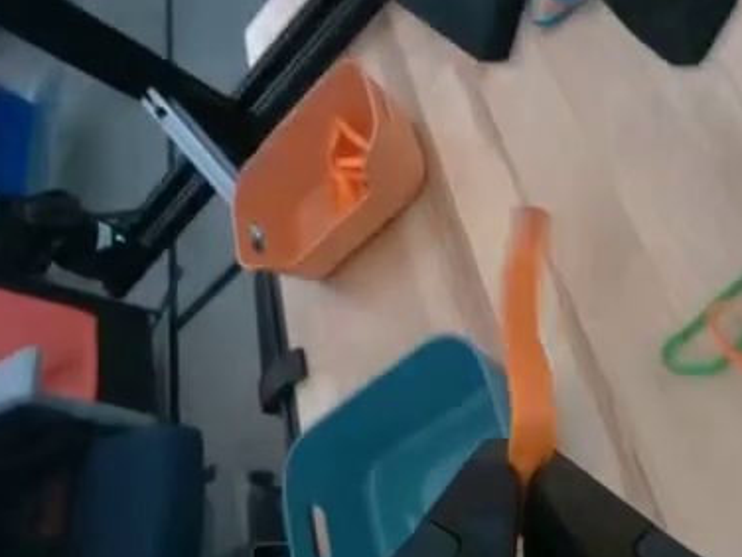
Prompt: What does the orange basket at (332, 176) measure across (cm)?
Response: 16.1 centimeters.

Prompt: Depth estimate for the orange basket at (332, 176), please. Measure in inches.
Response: 19.8 inches.

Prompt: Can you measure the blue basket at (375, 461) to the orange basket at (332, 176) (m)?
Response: 0.237 meters.

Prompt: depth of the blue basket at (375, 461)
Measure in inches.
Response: 15.7 inches.

